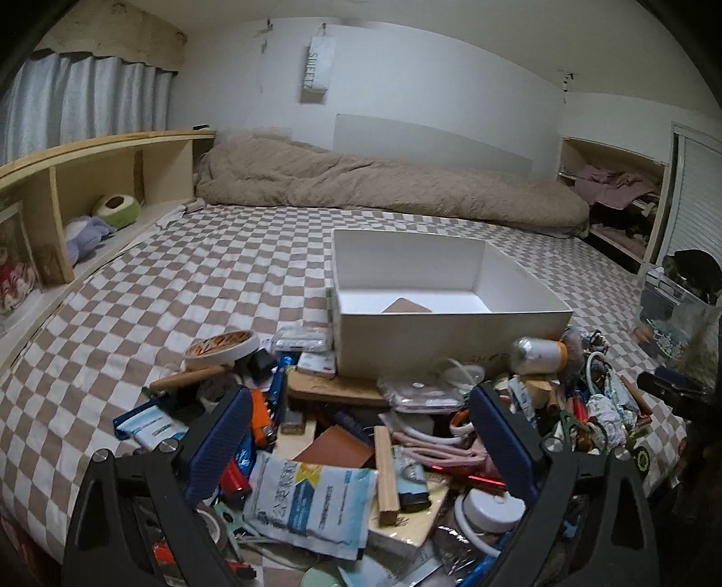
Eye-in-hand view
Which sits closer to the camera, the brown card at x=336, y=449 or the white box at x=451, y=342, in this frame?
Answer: brown card
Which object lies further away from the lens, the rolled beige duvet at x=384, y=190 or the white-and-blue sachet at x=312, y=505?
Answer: rolled beige duvet
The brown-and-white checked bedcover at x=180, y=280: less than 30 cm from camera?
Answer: No
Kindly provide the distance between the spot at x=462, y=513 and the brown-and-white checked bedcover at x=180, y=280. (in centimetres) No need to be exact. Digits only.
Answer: 54
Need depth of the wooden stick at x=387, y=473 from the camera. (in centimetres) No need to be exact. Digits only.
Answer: 17
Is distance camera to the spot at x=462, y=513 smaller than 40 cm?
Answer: Yes
